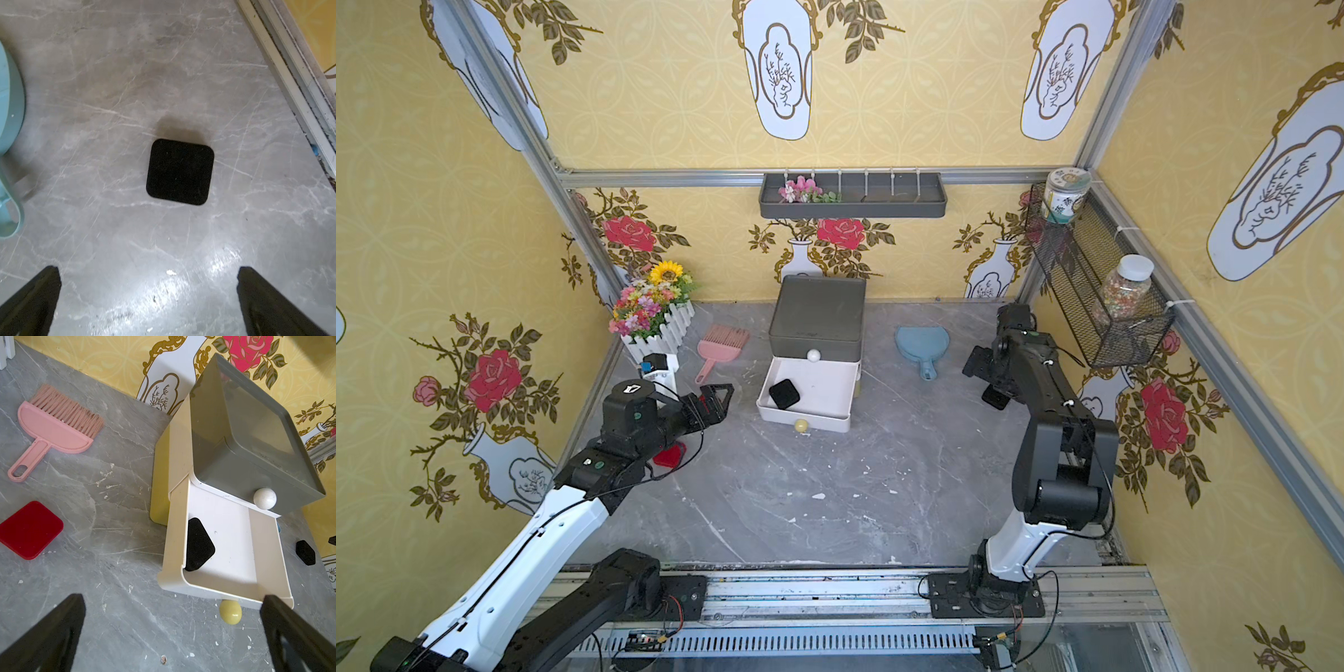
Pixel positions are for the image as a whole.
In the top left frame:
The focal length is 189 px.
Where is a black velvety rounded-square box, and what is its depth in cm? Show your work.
Pixel: (180, 171)
Endpoints: (148, 167), (211, 177)
Span in the image = √((211 − 148)² + (177 − 167)²) = 64 px
Physical span ≈ 5.7 cm
Depth = focal length × physical span ÷ span in the image = 189 × 5.7 ÷ 64 = 16.8 cm
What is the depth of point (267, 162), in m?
0.188
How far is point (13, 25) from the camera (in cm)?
20.2
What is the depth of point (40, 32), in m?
0.199
